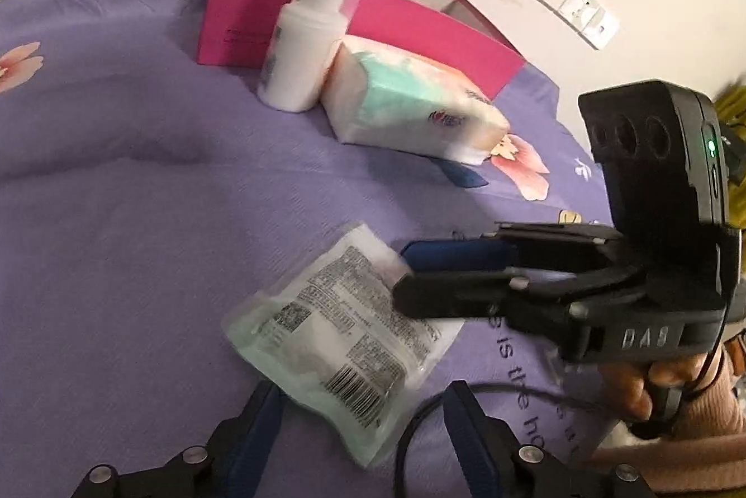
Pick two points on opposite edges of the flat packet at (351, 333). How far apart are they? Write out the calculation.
Actual size ≈ 7.4 cm
Edge pixels: (290, 278), (419, 396)
Size in the image = √((419 - 290)² + (396 - 278)²) = 175 px
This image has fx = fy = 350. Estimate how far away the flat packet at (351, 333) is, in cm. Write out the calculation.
Distance from the camera = focal length · actual size / size in the image = 350 · 7.4 / 175 = 14.8 cm
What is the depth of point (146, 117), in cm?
15.4
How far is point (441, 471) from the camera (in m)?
0.130
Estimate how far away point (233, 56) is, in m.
0.204
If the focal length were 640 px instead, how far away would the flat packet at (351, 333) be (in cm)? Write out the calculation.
Distance from the camera = focal length · actual size / size in the image = 640 · 7.4 / 175 = 27.1 cm
